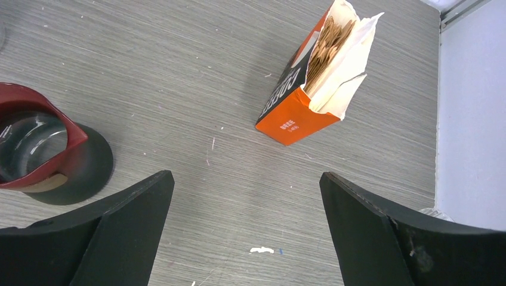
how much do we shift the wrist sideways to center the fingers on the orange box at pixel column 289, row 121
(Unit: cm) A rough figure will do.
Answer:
Right by 5 cm
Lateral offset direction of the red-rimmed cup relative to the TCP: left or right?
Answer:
Left
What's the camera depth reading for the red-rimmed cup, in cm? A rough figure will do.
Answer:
18 cm
